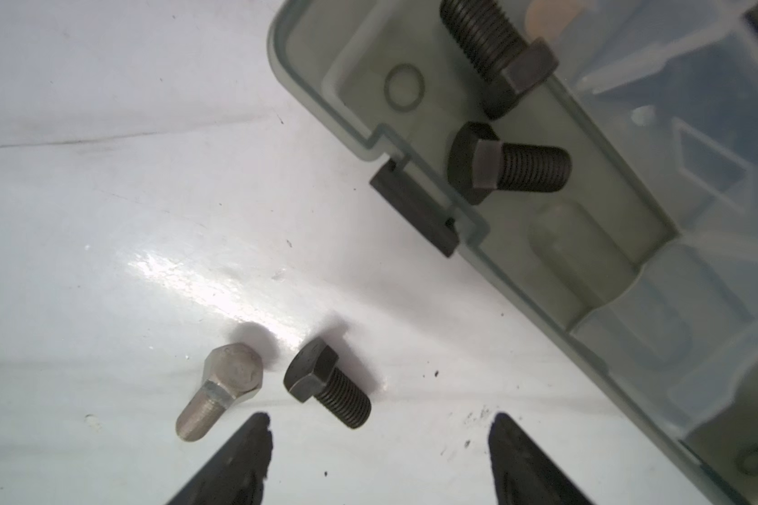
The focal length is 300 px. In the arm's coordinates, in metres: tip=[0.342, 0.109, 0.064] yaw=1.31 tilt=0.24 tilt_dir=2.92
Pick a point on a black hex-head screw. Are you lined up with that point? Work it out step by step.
Black hex-head screw: at (314, 376)
Going straight down, the gripper lands at: (381, 348)
Offset right in the image ≈ -0.028 m
Offset up in the image ≈ 0.000 m
Image right, in the arm's axes = (cos(yaw), sin(yaw)) = (cos(1.31), sin(1.31)) = (0.258, 0.966)
Image up, in the arm's axes = (-sin(yaw), cos(yaw)) = (-0.966, 0.258)
Move = offset right × image right + offset up × image up = -0.028 × (0.258, 0.966) + 0.000 × (-0.966, 0.258) = (-0.007, -0.027) m
Goal = tip + move = (0.342, 0.109) + (-0.007, -0.027) = (0.335, 0.082) m
Distance to move = √((-0.007)² + (-0.027)²) = 0.028 m
Lined up (within 0.02 m)? 0.028 ≥ 0.02, so no
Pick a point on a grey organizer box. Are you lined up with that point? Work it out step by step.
Grey organizer box: at (661, 265)
Going straight down, the gripper lands at: (381, 348)
Offset right in the image ≈ 0.122 m
Offset up in the image ≈ 0.041 m
Image right, in the arm's axes = (cos(yaw), sin(yaw)) = (cos(1.31), sin(1.31)) = (0.258, 0.966)
Image up, in the arm's axes = (-sin(yaw), cos(yaw)) = (-0.966, 0.258)
Move = offset right × image right + offset up × image up = 0.122 × (0.258, 0.966) + 0.041 × (-0.966, 0.258) = (-0.008, 0.128) m
Goal = tip + move = (0.342, 0.109) + (-0.008, 0.128) = (0.334, 0.237) m
Distance to move = √((-0.008)² + 0.128²) = 0.128 m
Lined up (within 0.02 m)? 0.128 ≥ 0.02, so no
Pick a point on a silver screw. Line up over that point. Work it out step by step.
Silver screw: at (232, 363)
Going straight down, the gripper lands at: (381, 348)
Offset right in the image ≈ -0.067 m
Offset up in the image ≈ -0.002 m
Image right, in the arm's axes = (cos(yaw), sin(yaw)) = (cos(1.31), sin(1.31)) = (0.258, 0.966)
Image up, in the arm's axes = (-sin(yaw), cos(yaw)) = (-0.966, 0.258)
Move = offset right × image right + offset up × image up = -0.067 × (0.258, 0.966) + (-0.002) × (-0.966, 0.258) = (-0.015, -0.065) m
Goal = tip + move = (0.342, 0.109) + (-0.015, -0.065) = (0.327, 0.044) m
Distance to move = √((-0.015)² + (-0.065)²) = 0.067 m
Lined up before the move (within 0.02 m)? 0.067 ≥ 0.02, so no
